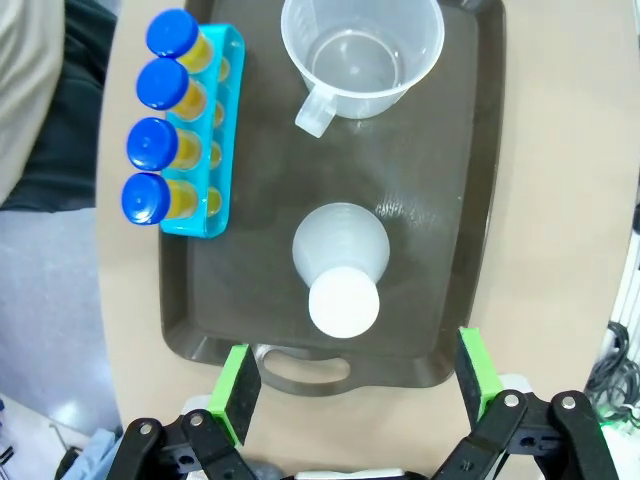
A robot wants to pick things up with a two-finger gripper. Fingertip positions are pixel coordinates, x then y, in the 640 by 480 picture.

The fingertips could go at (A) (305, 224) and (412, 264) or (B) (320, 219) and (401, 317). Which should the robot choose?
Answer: B

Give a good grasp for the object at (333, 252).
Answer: [[292, 271], [385, 257]]

